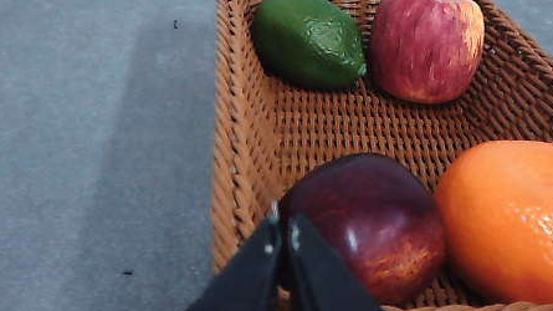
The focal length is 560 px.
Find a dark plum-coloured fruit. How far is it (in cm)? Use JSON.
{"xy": [363, 224], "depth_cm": 20.0}
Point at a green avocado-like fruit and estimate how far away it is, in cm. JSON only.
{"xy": [310, 37], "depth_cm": 34.7}
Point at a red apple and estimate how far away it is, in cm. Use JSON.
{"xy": [425, 46], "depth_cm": 33.6}
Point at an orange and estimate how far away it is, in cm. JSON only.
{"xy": [534, 222], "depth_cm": 21.2}
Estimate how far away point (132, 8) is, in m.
0.472
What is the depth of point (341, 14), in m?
0.362
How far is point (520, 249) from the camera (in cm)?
21.1
